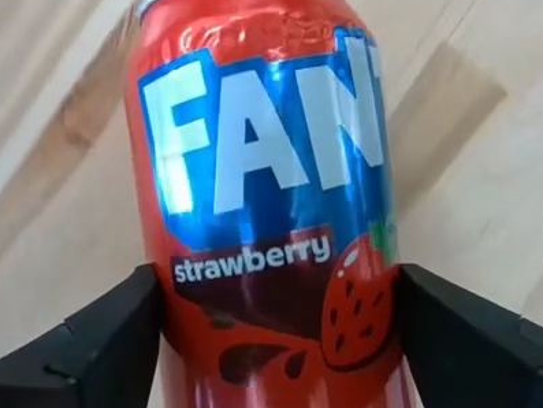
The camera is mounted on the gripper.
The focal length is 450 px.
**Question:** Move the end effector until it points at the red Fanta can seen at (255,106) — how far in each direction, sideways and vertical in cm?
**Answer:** Left: 0.7 centimeters and up: 4.5 centimeters.

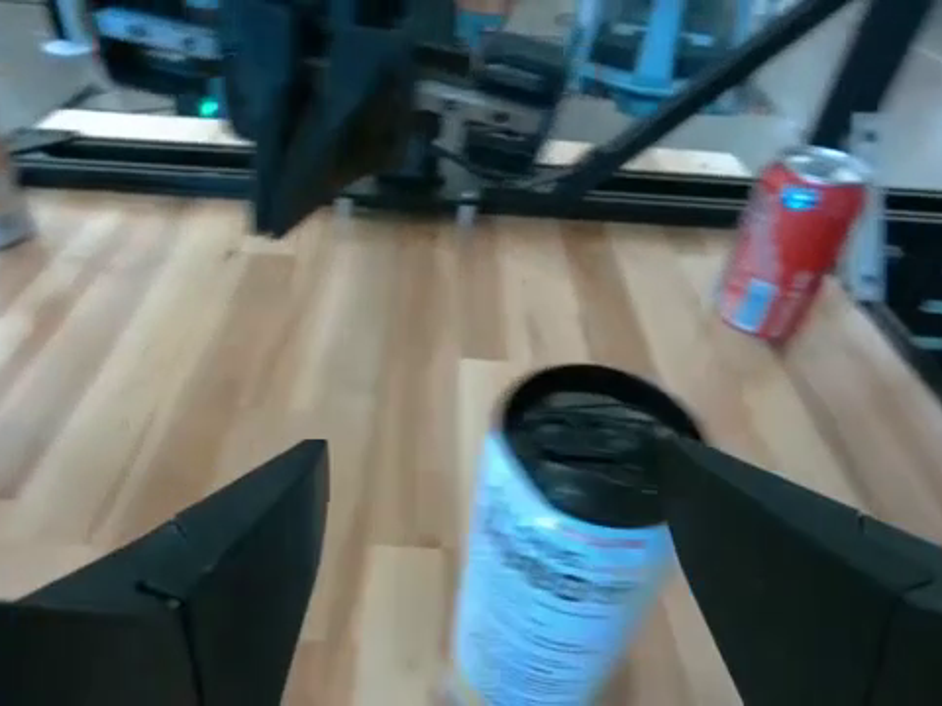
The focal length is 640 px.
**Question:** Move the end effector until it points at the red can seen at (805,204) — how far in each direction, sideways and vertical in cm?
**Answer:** Right: 21.1 centimeters and up: 1.2 centimeters.

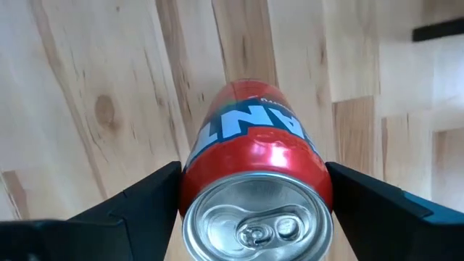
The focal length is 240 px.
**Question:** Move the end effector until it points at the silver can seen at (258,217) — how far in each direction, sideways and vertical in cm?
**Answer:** Left: 0.3 centimeters and down: 0.2 centimeters.

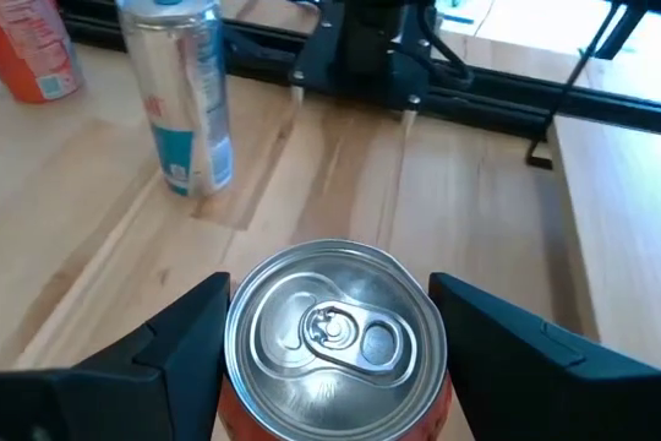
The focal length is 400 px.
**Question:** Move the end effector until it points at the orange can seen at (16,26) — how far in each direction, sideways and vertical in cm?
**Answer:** Left: 22.7 centimeters and up: 8.9 centimeters.

